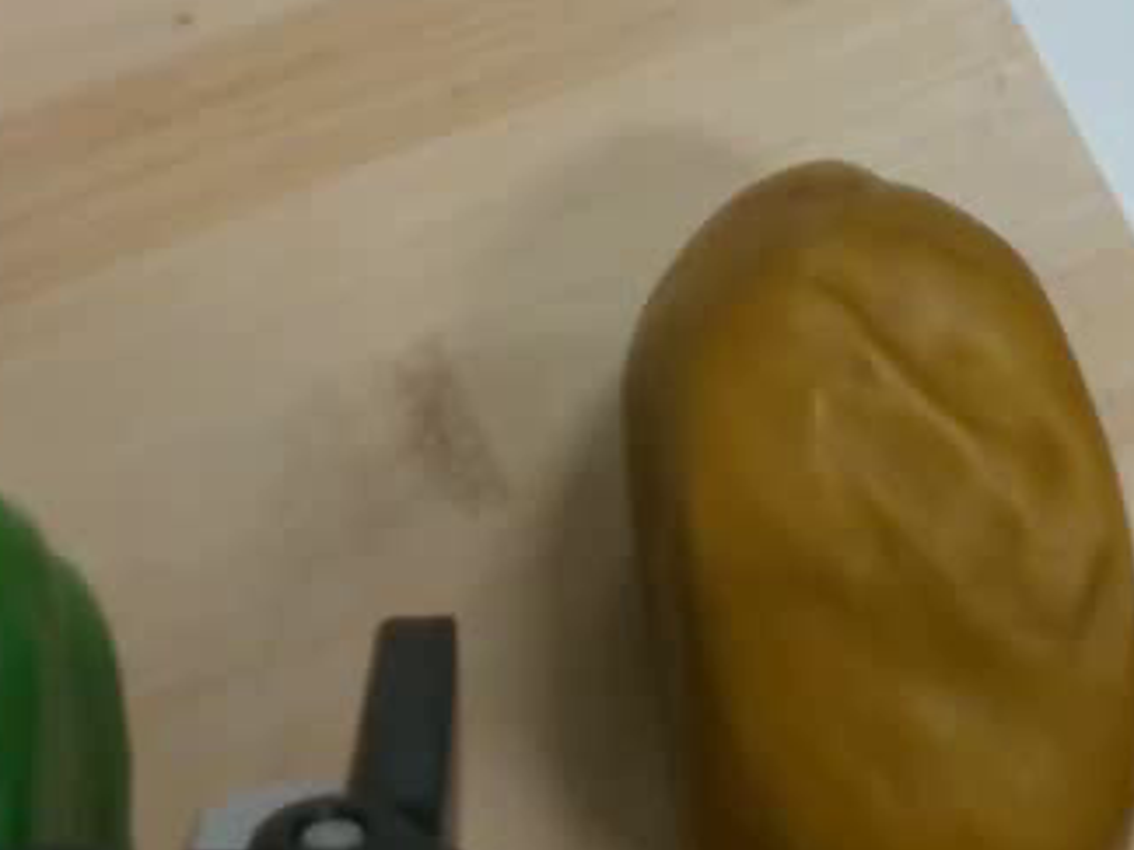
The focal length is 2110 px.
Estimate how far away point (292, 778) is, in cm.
24.7
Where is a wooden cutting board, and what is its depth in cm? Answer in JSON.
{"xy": [239, 232], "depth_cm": 26.9}
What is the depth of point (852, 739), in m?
0.201
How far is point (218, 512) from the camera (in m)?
0.257
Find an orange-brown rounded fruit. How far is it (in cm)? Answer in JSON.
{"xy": [880, 505], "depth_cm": 20.9}
